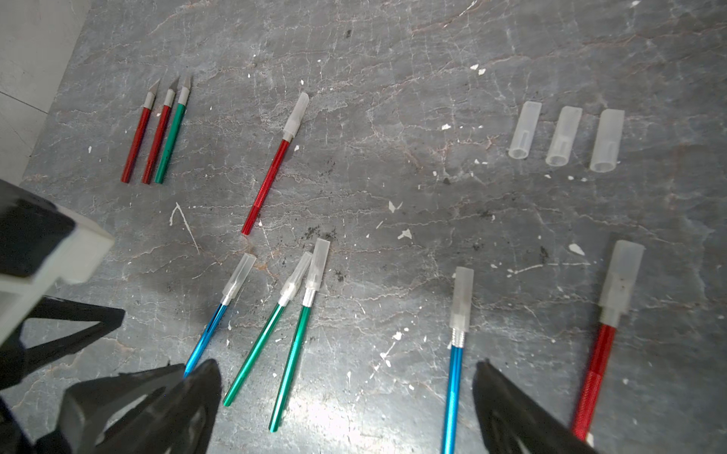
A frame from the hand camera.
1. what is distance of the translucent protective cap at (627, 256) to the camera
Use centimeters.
15.4 cm
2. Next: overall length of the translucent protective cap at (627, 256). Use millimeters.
49 mm
